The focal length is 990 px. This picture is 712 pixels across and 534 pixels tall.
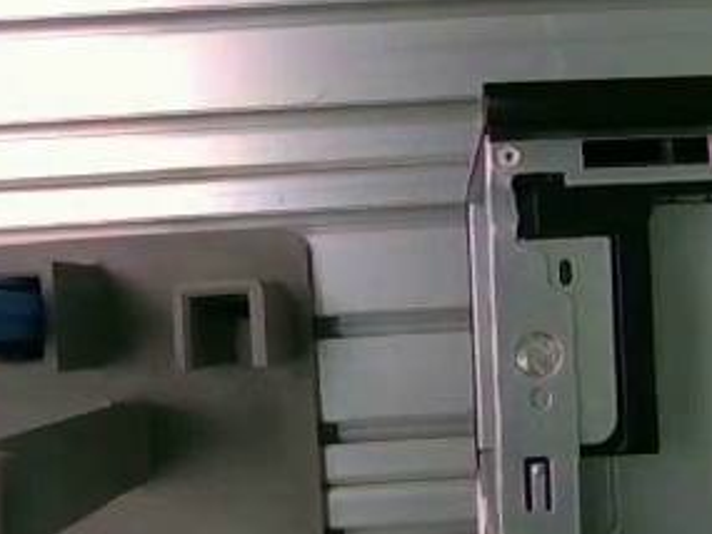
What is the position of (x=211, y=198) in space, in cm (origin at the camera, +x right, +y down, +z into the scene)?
(-5.3, -2.6, 37.8)

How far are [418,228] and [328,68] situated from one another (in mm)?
69

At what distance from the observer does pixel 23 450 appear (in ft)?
0.861

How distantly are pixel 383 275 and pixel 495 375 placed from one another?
0.174 meters

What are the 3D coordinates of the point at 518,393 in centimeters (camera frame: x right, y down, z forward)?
(3.3, 2.6, 19.9)

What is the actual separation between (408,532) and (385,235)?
11.1 cm

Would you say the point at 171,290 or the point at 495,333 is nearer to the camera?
the point at 495,333

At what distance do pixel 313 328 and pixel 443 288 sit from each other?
0.051m

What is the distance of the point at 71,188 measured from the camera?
38.3 cm

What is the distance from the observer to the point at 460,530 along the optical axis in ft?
1.199

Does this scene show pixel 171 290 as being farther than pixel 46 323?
Yes

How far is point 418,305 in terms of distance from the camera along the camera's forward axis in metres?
0.370

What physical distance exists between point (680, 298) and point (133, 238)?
227mm

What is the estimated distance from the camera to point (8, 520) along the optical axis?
0.241m

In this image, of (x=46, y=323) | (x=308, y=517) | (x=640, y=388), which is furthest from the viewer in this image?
(x=308, y=517)

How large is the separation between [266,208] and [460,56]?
93 mm

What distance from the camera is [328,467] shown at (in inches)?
14.60

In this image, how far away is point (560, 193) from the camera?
202 mm

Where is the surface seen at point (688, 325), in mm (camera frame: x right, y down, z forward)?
(72, 13, 208)

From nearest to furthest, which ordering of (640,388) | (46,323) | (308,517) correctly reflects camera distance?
(640,388), (46,323), (308,517)

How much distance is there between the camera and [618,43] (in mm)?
366

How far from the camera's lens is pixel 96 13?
38.3cm
